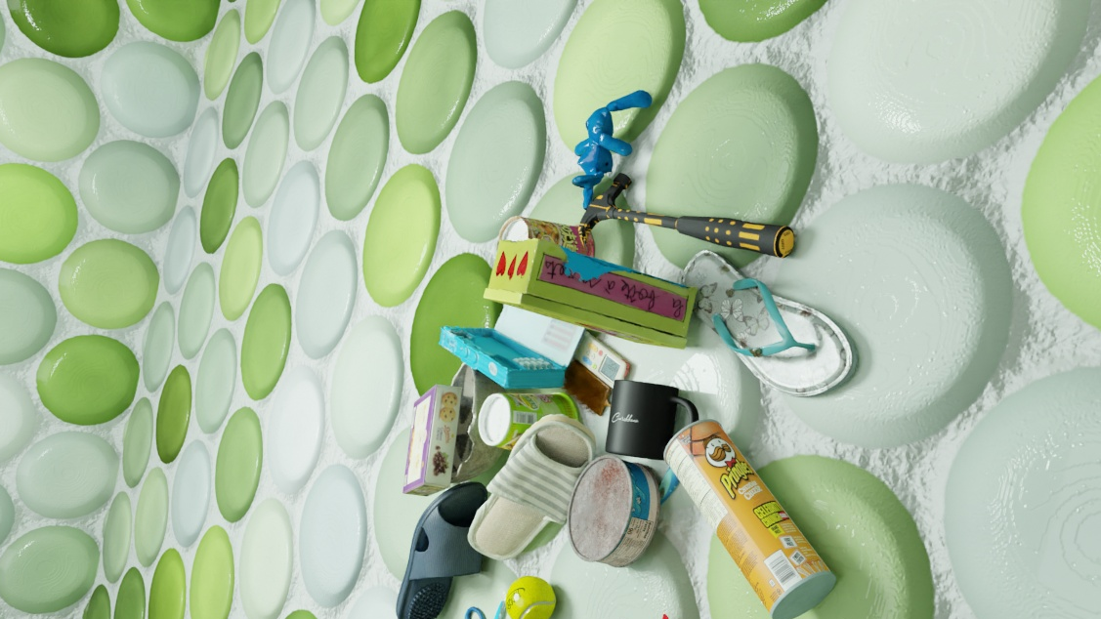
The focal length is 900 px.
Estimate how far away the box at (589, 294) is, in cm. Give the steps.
Edges: (494, 264), (690, 319)
Physical span: about 23.8 cm
Span in the image = sqrt((690 - 494)^2 + (319 - 264)^2) = 204 px
Depth = focal length * physical span / span in the image = 900 * 23.8 / 204 = 105.0 cm
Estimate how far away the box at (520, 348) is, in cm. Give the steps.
Edges: (442, 327), (568, 365)
Physical span: about 18.6 cm
Span in the image = sqrt((568 - 442)^2 + (365 - 327)^2) = 132 px
Depth = focal length * physical span / span in the image = 900 * 18.6 / 132 = 126.8 cm
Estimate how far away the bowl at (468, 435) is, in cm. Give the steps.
Edges: (464, 364), (463, 482)
Physical span: about 17.1 cm
Span in the image = sqrt((464 - 463)^2 + (482 - 364)^2) = 118 px
Depth = focal length * physical span / span in the image = 900 * 17.1 / 118 = 130.4 cm
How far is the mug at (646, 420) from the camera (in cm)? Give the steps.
Edges: (608, 420), (697, 420)
Physical span: about 10.5 cm
Span in the image = 697 - 608 = 89 px
Depth = focal length * physical span / span in the image = 900 * 10.5 / 89 = 106.2 cm
